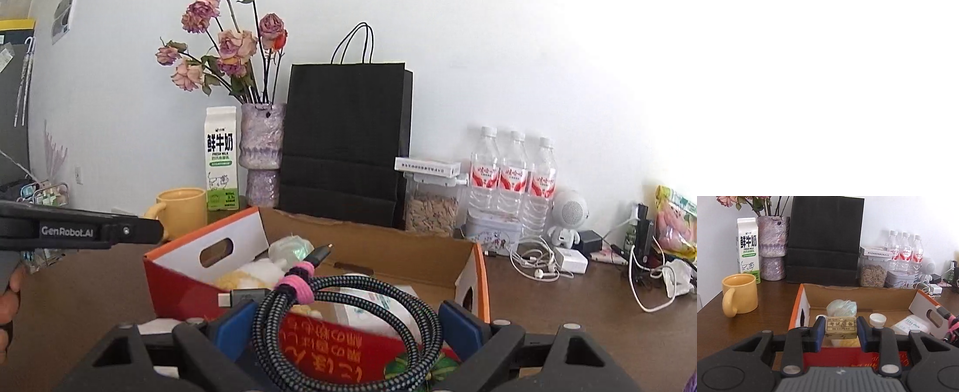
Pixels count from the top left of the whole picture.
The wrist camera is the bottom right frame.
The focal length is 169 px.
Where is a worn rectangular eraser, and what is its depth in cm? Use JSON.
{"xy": [841, 328], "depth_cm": 14.0}
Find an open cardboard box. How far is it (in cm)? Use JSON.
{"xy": [858, 294], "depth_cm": 43.8}
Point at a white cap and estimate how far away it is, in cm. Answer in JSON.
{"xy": [877, 320], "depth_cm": 38.4}
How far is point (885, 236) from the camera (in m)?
0.711
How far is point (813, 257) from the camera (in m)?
0.594
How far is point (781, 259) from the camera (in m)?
0.600
